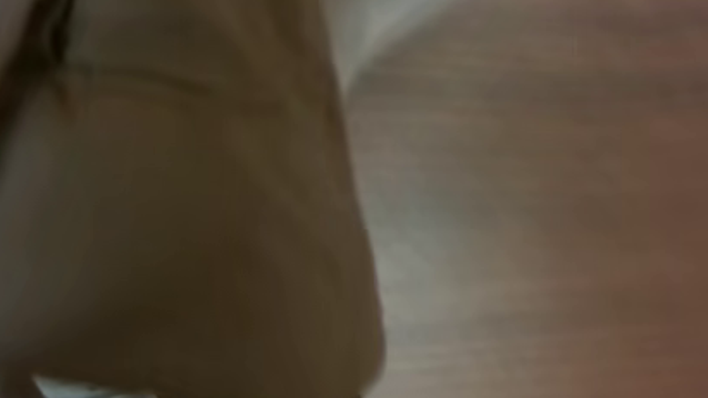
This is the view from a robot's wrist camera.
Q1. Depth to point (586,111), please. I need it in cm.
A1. around 19.6 centimetres

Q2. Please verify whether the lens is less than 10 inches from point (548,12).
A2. yes

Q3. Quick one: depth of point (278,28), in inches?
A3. around 6.8 inches

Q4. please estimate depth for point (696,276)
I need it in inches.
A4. around 8.9 inches

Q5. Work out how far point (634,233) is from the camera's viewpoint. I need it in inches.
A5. around 8.5 inches

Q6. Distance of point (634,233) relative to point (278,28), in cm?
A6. around 15.1 centimetres

